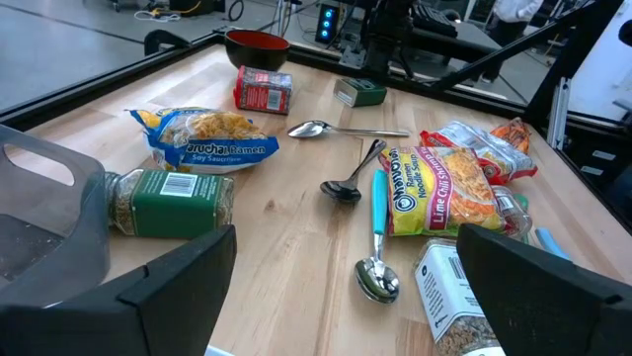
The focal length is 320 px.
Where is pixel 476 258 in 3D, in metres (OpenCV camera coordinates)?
(0.047, 0.023, 0.095)

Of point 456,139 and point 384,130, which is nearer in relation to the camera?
point 456,139

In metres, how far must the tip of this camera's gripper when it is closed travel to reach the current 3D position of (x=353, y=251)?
0.190

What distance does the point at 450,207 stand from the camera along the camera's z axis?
0.307m

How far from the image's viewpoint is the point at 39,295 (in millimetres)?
167

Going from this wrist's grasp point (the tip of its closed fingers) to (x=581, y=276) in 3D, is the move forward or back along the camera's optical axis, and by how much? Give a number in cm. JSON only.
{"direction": "back", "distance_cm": 4.1}

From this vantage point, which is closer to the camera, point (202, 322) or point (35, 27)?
point (202, 322)

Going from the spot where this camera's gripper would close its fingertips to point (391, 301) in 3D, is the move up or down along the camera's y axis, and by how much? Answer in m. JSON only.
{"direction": "down", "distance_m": 0.071}

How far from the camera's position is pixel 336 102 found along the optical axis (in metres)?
0.576

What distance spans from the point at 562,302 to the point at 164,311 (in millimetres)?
84

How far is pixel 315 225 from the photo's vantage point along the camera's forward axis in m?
0.312

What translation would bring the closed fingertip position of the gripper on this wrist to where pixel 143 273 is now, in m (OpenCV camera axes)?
(-0.049, 0.002, -0.038)

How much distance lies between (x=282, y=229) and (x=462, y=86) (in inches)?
25.97

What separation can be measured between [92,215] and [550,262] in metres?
0.221

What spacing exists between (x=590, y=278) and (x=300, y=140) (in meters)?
0.386

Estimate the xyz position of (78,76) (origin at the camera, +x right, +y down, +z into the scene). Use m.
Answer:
(-1.879, -0.816, 2.475)

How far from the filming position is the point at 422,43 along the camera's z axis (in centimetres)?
108.6

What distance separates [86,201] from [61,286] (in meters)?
0.049

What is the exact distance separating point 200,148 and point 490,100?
0.659 m

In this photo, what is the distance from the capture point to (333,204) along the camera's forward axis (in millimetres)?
342

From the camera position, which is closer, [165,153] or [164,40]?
[165,153]

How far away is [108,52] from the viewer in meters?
2.945

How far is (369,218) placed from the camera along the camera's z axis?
335 millimetres

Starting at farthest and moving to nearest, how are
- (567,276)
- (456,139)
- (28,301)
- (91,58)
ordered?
(91,58)
(456,139)
(28,301)
(567,276)

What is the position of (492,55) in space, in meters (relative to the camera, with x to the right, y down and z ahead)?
(0.354, -0.255, 0.646)

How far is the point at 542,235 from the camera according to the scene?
13.61 inches

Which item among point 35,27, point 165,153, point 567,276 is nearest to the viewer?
point 567,276
